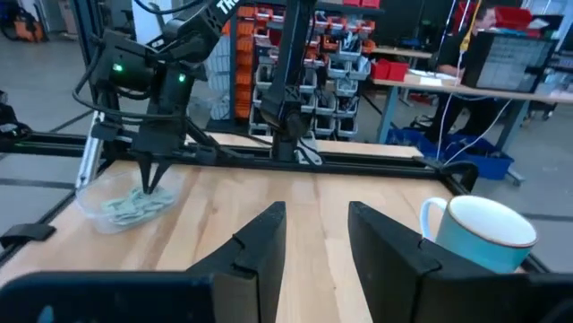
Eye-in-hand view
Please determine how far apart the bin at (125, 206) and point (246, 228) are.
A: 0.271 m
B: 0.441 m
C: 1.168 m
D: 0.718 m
B
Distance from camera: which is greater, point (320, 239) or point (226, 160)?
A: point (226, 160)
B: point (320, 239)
A
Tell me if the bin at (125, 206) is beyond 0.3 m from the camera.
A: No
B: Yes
B
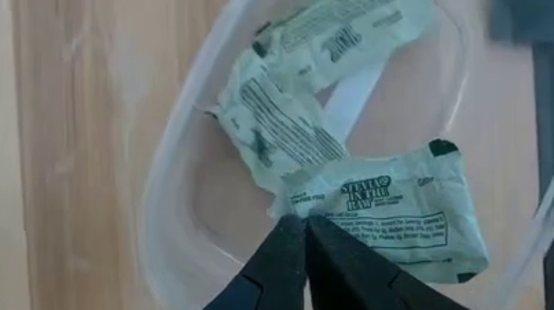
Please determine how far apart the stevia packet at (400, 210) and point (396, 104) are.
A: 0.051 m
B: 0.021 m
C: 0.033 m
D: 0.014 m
A
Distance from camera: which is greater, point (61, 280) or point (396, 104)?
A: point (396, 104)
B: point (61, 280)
A
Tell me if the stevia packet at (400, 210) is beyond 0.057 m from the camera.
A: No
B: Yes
B
